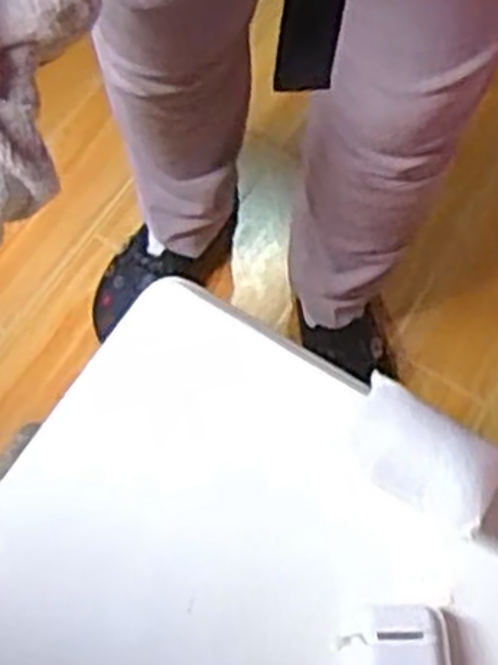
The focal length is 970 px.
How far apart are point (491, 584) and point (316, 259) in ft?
1.55

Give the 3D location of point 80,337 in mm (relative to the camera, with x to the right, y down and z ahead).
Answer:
(-187, 4, 1079)

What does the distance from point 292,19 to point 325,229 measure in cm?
41.8

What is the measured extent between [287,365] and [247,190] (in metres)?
0.63

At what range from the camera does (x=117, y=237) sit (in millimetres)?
1124

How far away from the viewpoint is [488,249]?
112.4cm

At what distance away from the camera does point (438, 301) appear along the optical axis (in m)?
1.10

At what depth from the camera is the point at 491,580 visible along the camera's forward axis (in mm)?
510

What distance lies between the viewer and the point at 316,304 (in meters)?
0.99

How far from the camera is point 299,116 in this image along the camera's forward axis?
1.15 m

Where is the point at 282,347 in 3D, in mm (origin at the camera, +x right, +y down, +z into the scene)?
(18, 8, 545)

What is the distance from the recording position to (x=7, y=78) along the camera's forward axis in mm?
491

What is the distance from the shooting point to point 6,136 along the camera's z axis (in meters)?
0.49

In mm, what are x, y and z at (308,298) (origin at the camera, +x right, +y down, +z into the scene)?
(60, -36, 993)

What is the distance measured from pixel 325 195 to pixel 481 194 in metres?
0.36

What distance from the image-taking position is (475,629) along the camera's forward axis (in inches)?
19.76
